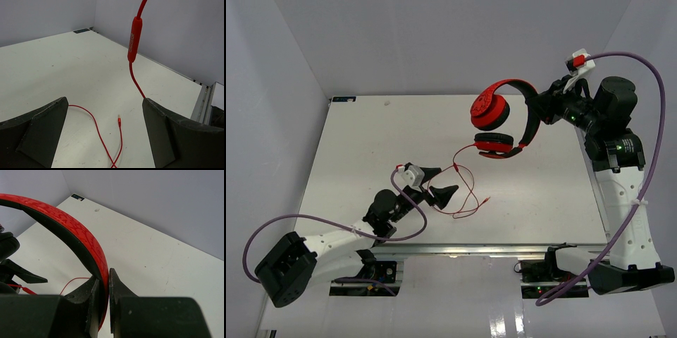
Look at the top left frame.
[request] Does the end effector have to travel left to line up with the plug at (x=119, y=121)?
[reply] No.
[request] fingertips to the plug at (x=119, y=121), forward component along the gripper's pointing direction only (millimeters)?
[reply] 81mm.
